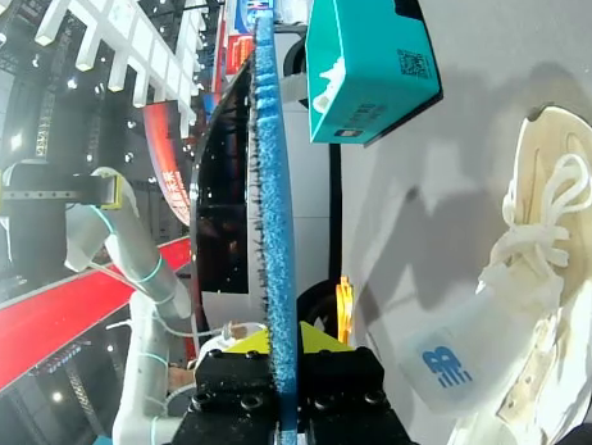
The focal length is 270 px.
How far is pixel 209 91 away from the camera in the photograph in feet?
21.07

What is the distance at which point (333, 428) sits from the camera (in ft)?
0.19

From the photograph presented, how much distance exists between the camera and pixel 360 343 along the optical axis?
27.81 inches

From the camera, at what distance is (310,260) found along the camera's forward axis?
264.1cm

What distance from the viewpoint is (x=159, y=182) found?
6.09m

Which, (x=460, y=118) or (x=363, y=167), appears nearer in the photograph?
(x=460, y=118)

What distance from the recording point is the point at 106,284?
461.7 cm

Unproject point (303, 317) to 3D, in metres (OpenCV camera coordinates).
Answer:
(0.077, 0.966, 2.654)

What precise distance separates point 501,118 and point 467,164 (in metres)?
0.08

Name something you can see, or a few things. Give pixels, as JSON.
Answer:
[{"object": "shoe", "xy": [533, 317]}, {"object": "insole", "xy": [272, 214]}]

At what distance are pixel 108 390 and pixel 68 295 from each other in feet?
8.26

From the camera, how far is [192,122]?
20.722 ft

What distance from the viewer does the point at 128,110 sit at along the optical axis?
547.4 cm

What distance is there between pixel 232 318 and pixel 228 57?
637.9 centimetres

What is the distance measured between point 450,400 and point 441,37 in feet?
1.31

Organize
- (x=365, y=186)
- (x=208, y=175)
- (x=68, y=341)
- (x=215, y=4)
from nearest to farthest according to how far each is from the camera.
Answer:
1. (x=365, y=186)
2. (x=208, y=175)
3. (x=68, y=341)
4. (x=215, y=4)

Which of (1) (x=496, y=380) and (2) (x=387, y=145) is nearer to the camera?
(1) (x=496, y=380)

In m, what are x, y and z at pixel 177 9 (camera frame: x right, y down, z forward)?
(-3.547, -6.575, 5.832)
